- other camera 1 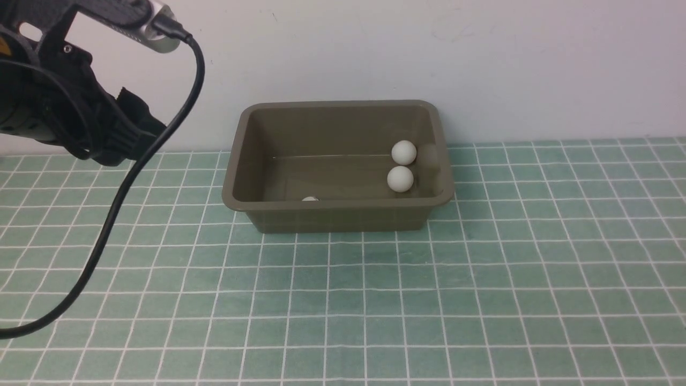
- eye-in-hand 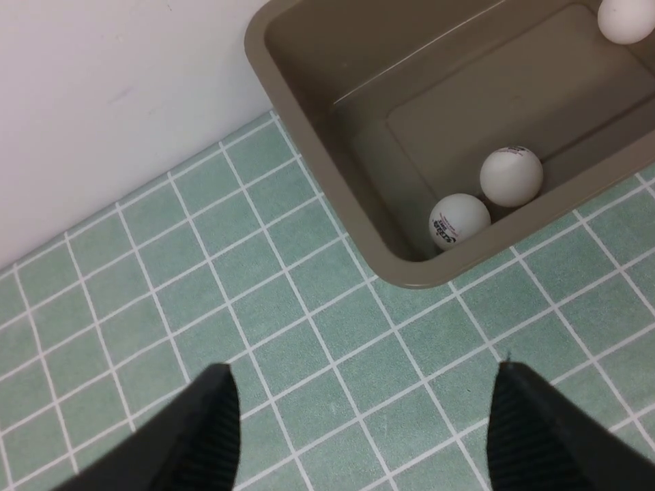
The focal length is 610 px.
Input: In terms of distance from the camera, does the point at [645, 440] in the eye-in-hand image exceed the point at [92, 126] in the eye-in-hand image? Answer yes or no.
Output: no
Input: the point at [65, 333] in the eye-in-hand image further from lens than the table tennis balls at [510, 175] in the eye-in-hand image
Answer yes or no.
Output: yes
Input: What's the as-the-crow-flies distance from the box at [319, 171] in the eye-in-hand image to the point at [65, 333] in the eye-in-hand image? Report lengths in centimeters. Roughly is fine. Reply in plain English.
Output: approx 25 cm
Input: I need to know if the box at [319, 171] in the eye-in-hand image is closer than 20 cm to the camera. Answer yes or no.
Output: no
